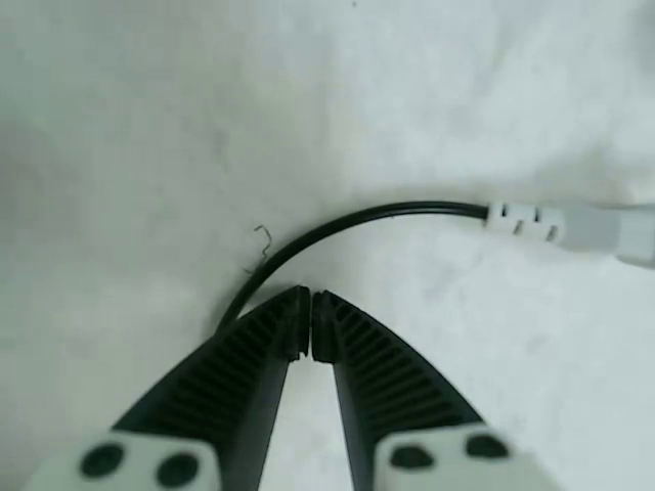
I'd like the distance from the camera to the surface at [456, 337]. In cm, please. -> 16.0 cm.
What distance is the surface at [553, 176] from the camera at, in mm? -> 144 mm.
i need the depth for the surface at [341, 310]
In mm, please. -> 120 mm.
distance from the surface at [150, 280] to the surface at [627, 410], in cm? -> 17.5 cm.
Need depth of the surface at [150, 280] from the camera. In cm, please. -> 14.5 cm.
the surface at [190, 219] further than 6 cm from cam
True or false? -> True.
